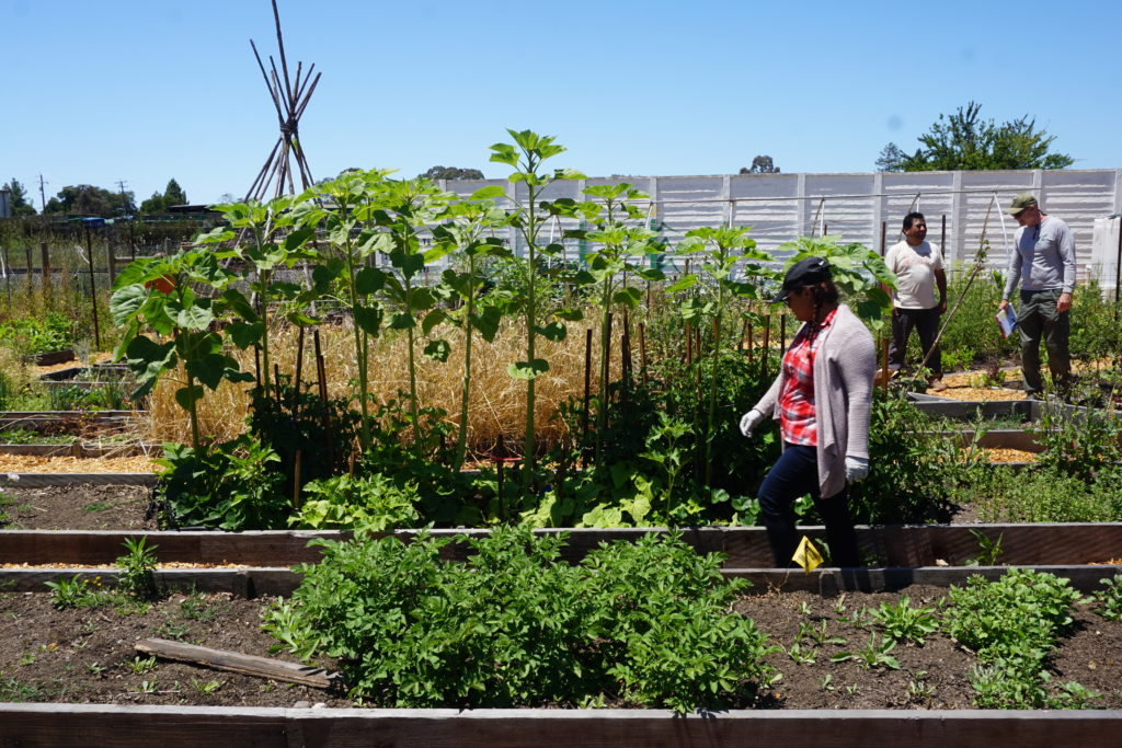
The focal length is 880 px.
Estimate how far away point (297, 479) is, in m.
4.857
